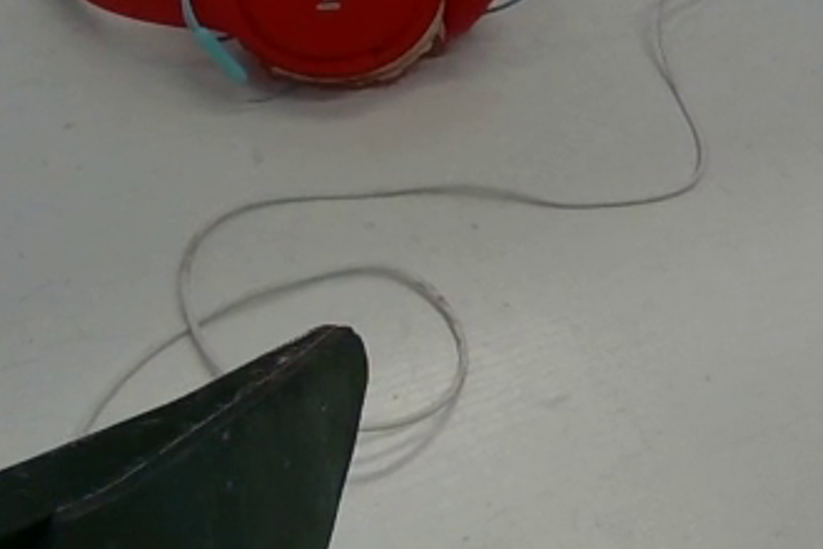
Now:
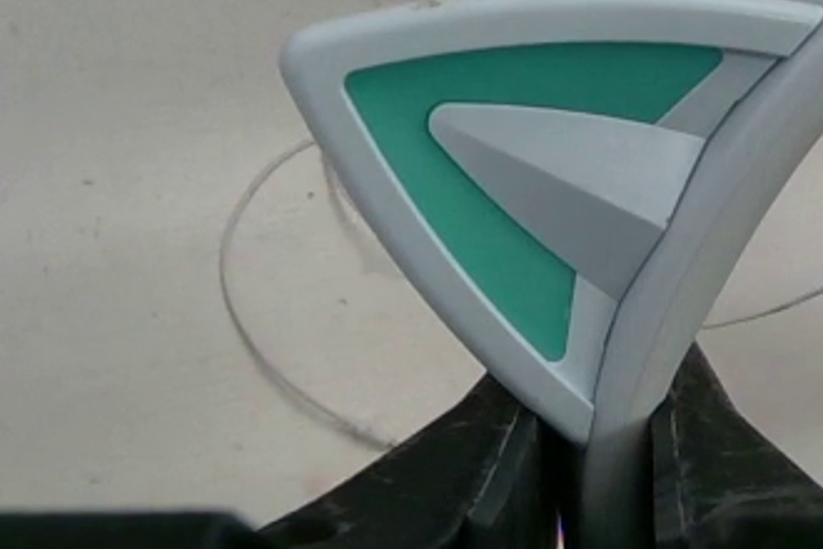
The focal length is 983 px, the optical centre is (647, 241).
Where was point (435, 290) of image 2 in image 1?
moved
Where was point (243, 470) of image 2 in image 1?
out of view
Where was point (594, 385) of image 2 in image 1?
moved
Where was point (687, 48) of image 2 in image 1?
moved
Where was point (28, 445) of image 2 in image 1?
out of view
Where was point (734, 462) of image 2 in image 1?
on the gripper
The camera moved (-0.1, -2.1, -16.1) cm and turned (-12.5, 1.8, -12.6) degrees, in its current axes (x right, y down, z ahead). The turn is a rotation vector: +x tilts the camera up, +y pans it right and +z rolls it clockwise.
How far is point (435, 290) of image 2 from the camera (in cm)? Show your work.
Match in image 1: it moved, so can't triangulate
Depth ≈ 9.8 cm
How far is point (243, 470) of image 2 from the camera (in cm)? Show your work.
Match in image 1: out of view, so can't triangulate
Depth ≈ 41.8 cm
